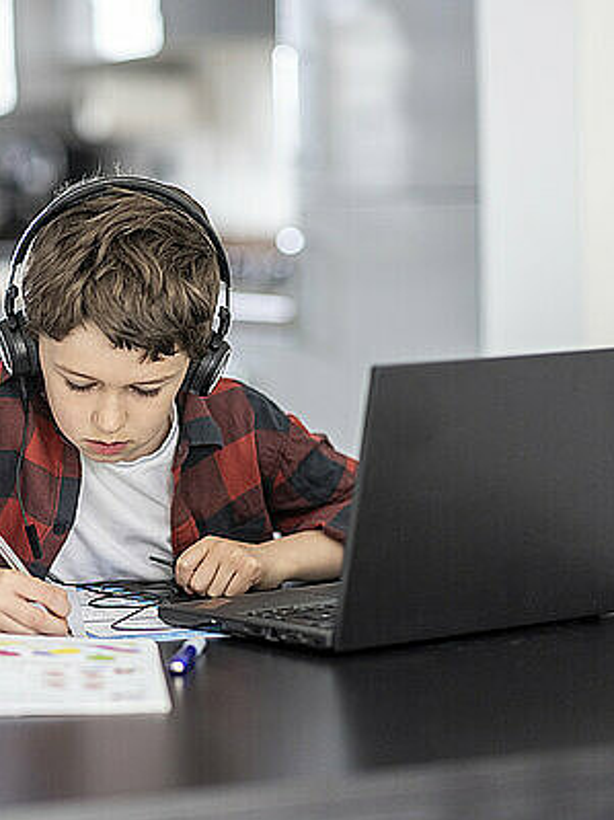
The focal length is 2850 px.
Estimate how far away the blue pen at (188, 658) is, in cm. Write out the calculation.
Edges: (201, 636), (173, 676)
Physical size across the view ~ 3.8 cm
Size in the image = sqrt((201 - 173)**2 + (676 - 636)**2) = 49 px
Depth = focal length * physical size / size in the image = 2850 * 3.8 / 49 = 221.0 cm
